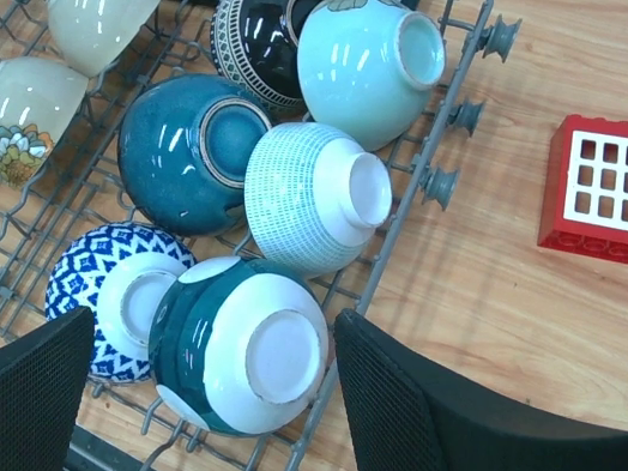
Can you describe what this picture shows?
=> Several colourful bowls sit tilted in a grey wire dish rack on a wood-grain surface, with a red and white toy-like block to the right and dark gripper fingers at the bottom.
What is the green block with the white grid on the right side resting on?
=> The block is red, not green; it's on a wood-grain surface.
I'm trying to tell which is farther from the camera, the surface at (38, 80) or the surface at (86, 281).
=> The surface at (38, 80).
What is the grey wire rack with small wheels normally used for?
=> Holding dishes in a dishwasher.
